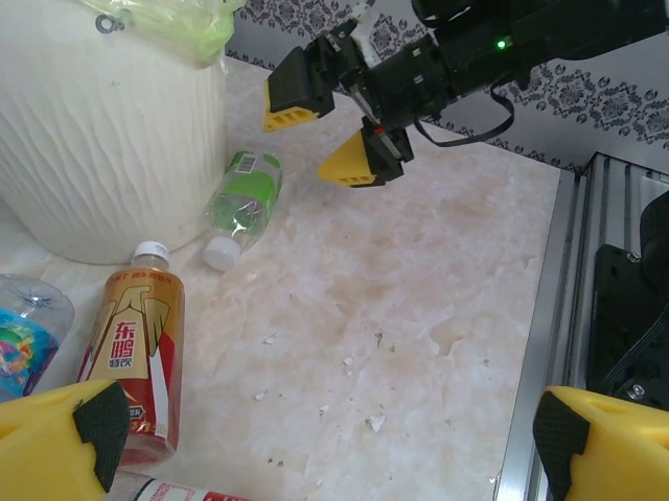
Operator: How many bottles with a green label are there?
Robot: Just one.
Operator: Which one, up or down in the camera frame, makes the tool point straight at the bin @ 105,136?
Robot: up
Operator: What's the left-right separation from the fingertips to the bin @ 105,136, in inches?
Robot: 6.5 to the left
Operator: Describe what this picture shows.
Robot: A black robot arm with a yellow-tipped gripper reaches over a pale marbled surface where several plastic bottles lie beside a large white bin.
